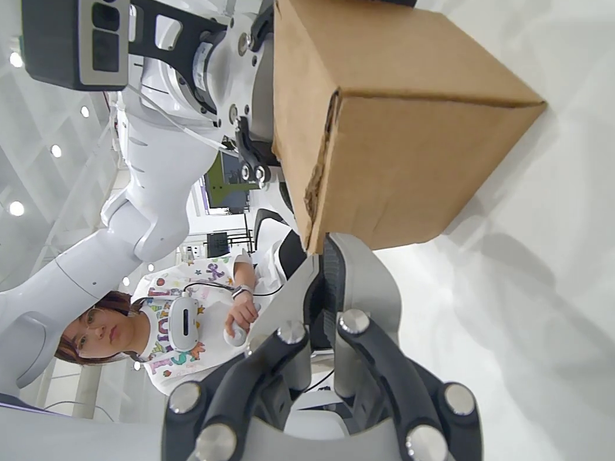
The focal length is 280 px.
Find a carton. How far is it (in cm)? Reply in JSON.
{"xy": [394, 115], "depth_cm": 9.0}
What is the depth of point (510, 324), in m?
0.141
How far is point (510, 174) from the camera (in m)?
0.131
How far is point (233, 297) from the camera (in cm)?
82.2
